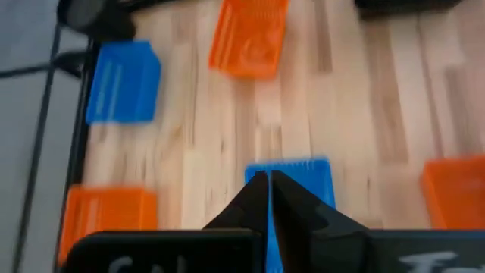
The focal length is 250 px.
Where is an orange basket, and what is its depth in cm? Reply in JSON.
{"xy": [250, 30], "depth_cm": 45.2}
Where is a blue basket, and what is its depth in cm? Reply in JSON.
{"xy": [311, 171], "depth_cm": 33.8}
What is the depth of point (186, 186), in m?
0.42
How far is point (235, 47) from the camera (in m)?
0.44
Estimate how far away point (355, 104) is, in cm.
38.0
